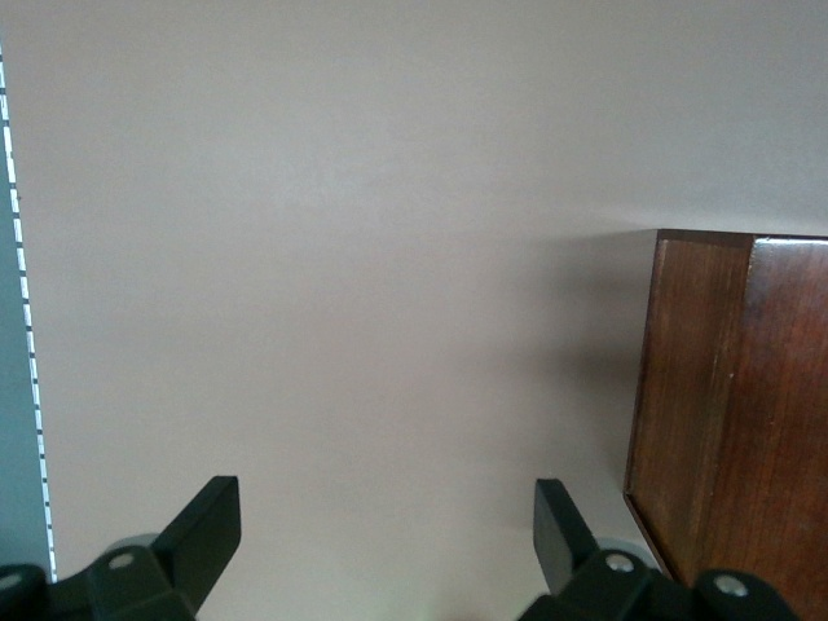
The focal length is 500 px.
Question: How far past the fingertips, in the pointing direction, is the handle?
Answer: No handle in this image

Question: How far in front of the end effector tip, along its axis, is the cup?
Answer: Not in the image

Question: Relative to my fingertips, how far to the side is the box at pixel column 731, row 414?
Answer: Right by 0.268 m

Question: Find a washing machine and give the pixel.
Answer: No washing machine in this image

